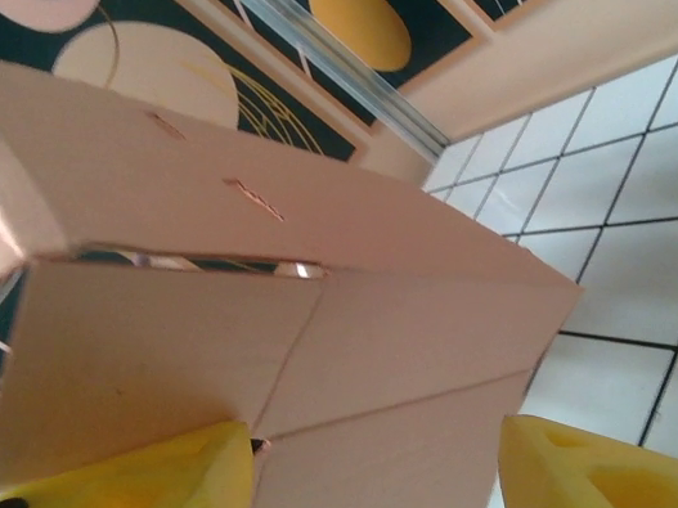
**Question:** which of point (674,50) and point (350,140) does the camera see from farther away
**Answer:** Point (350,140)

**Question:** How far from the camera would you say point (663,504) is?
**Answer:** 0.065 metres

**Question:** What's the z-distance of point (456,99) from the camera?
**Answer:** 0.771 metres

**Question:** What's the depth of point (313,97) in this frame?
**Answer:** 0.831 metres

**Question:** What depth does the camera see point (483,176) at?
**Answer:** 0.649 metres

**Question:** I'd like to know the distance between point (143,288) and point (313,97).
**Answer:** 0.805 metres

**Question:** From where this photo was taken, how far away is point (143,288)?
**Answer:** 0.069 metres

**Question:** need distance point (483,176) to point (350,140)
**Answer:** 0.277 metres

